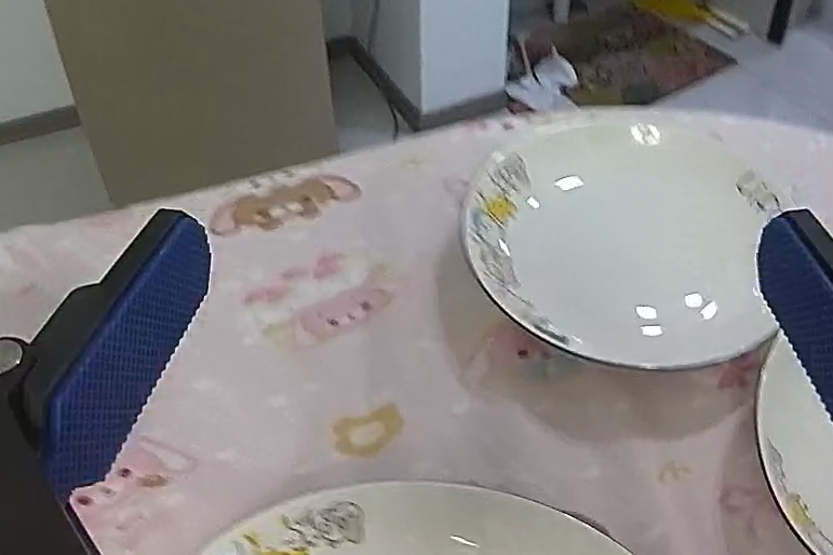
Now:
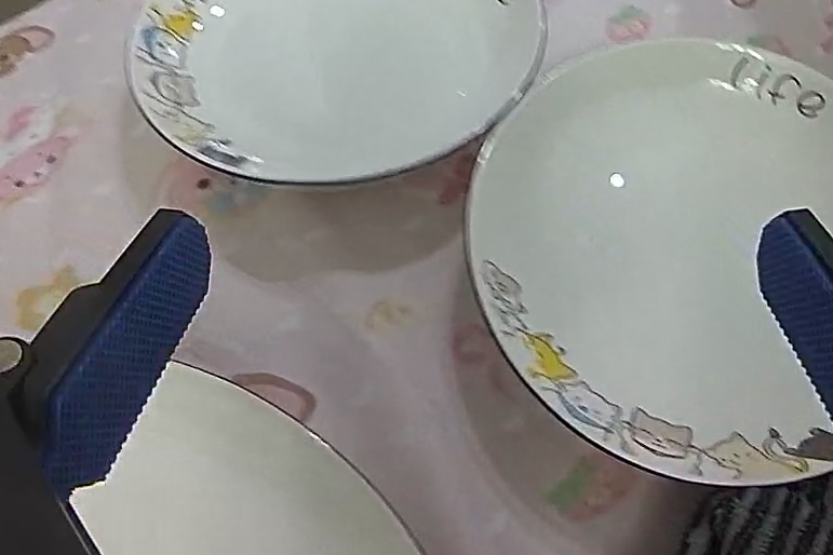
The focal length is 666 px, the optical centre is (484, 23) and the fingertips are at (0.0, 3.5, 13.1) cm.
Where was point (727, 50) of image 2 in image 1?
out of view
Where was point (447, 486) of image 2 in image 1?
out of view
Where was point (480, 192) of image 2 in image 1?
[764, 389]
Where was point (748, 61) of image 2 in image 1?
out of view
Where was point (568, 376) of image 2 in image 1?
[810, 525]
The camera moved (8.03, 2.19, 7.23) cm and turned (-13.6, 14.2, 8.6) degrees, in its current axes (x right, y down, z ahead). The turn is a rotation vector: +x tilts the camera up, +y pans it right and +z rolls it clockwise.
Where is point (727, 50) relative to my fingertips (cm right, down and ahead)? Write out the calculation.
In image 1: out of view, so can't triangulate
Depth by eye ≈ 30.3 cm
Right of the camera ≈ 11.6 cm
Down from the camera ≈ 1.3 cm
Offset = (right, down, depth) − fingertips = (11.6, 1.3, 30.3) − (0.0, 3.5, 13.1) = (11.6, -2.2, 17.2) cm
Between the fingers? no
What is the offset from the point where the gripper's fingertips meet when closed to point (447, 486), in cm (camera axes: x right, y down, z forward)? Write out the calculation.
In image 1: out of view, so can't triangulate
Depth by eye ≈ 18.1 cm
Right of the camera ≈ -1.2 cm
Down from the camera ≈ 15.3 cm
Offset = (right, down, depth) − fingertips = (-1.2, 15.3, 18.1) − (0.0, 3.5, 13.1) = (-1.2, 11.8, 5.0) cm
Between the fingers? no
